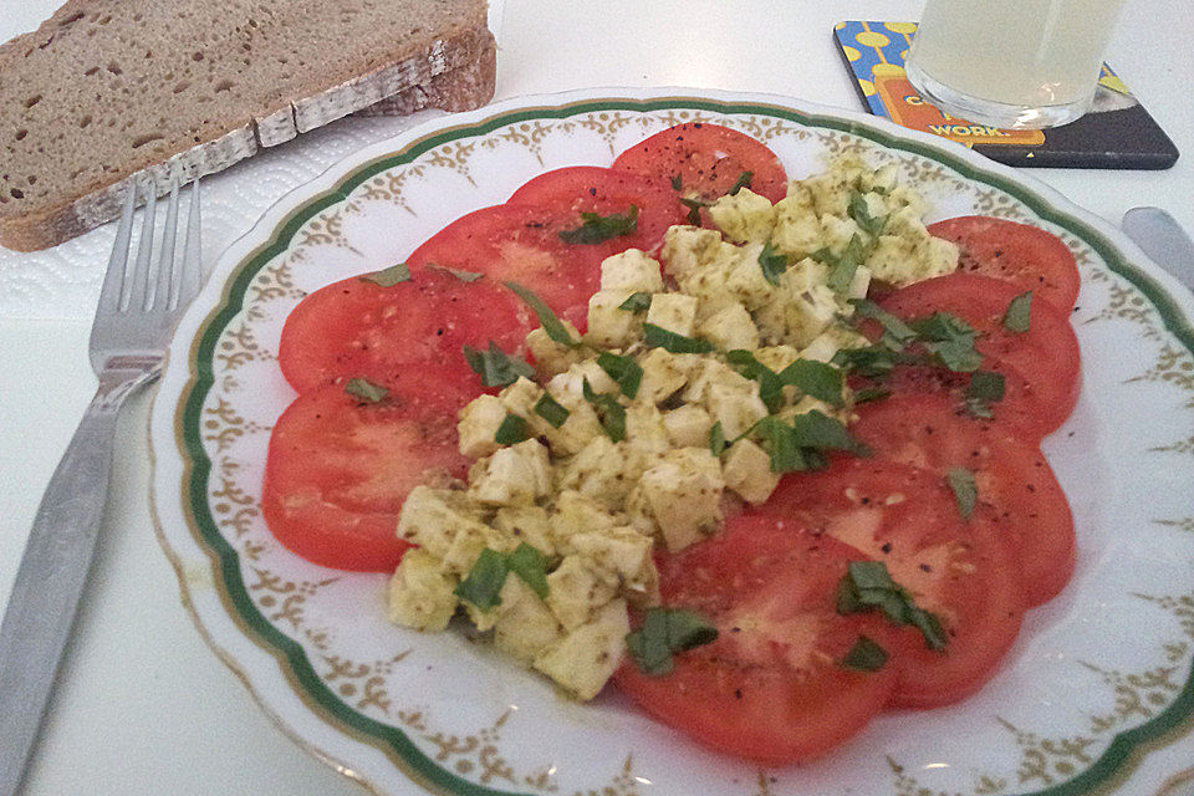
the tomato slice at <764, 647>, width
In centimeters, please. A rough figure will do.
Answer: I'd put it at 6 centimeters.
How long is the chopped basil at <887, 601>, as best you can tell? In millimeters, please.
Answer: Roughly 25 millimeters.
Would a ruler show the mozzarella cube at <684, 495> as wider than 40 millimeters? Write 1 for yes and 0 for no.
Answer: 0
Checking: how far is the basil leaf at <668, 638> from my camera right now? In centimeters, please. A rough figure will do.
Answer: Roughly 25 centimeters from the viewpoint.
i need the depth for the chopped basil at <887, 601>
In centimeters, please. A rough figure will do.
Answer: 25 centimeters, roughly.
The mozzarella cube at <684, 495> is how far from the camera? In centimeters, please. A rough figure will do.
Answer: 26 centimeters, roughly.
